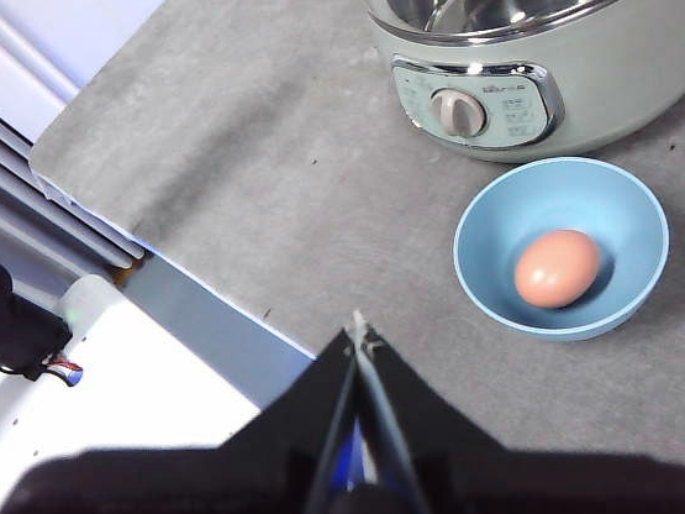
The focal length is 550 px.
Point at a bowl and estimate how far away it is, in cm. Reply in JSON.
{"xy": [591, 197], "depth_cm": 36.5}
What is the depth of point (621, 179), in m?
0.34
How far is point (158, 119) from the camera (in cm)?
69.5
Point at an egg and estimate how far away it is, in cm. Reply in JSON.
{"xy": [556, 268], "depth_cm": 34.0}
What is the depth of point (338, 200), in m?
0.50
